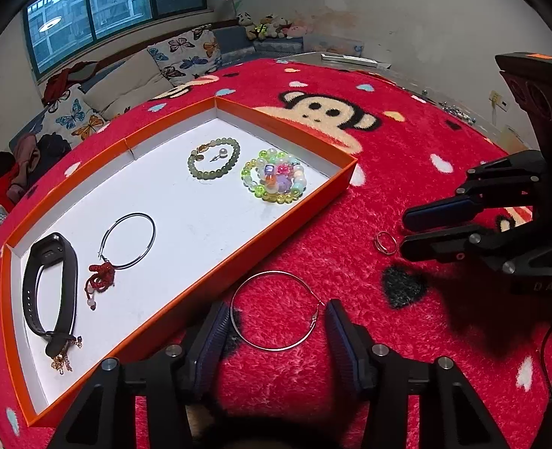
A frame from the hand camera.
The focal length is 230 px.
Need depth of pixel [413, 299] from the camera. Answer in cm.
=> 11.9cm.
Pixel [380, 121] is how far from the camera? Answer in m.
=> 0.251m.
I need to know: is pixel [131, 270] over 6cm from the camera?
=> Yes.
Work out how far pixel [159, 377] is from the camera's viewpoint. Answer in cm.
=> 5.7cm.
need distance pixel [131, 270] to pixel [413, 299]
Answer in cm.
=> 18.2cm.
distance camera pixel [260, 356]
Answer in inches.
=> 4.1in.
